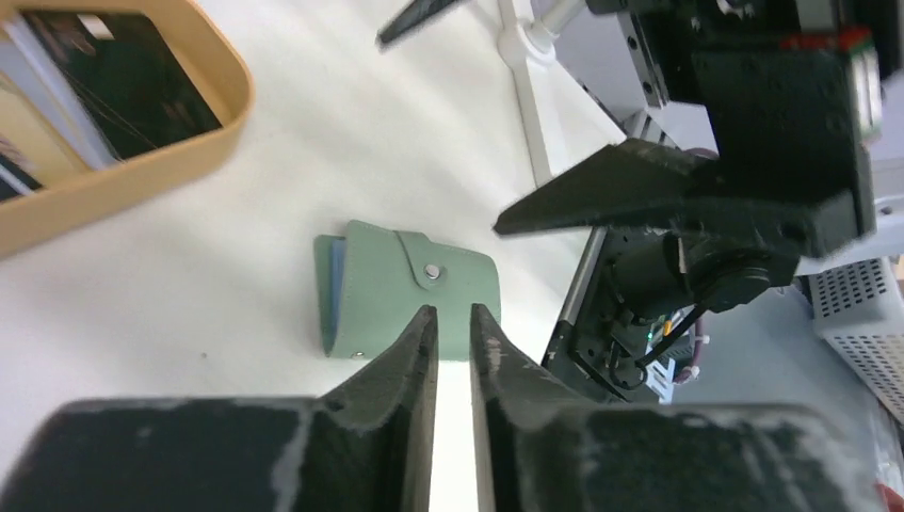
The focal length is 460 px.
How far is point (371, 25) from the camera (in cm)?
37.2
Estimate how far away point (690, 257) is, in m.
0.32
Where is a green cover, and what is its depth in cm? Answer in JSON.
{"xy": [387, 285], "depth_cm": 25.8}
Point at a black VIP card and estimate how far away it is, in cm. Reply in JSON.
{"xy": [148, 111], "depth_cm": 22.0}
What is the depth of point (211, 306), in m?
0.23
